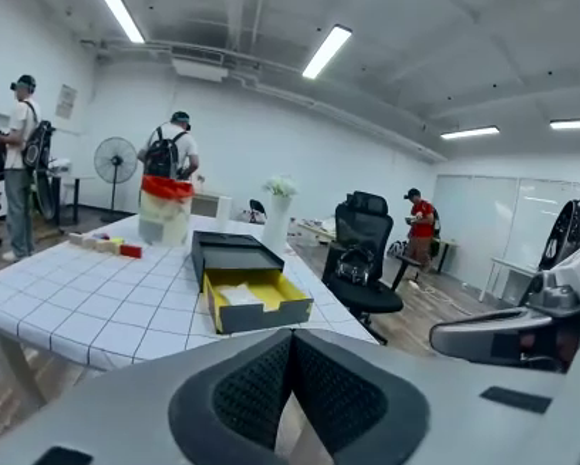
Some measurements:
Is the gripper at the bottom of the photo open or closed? Partly open, tips together.
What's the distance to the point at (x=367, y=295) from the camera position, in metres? 1.39 meters
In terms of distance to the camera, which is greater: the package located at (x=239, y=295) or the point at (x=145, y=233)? the point at (x=145, y=233)
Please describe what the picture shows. The picture shows a white-walled room in which a gripper faces a table with a white grid-patterned surface holding an open box, a white vase of flowers and some small blocks, while three people wearing caps or headgear stand in the background near a fan and an office chair.
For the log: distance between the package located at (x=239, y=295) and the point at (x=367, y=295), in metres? 1.17 meters
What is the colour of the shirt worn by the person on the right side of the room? The shirt is red.
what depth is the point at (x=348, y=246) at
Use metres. 1.71 meters
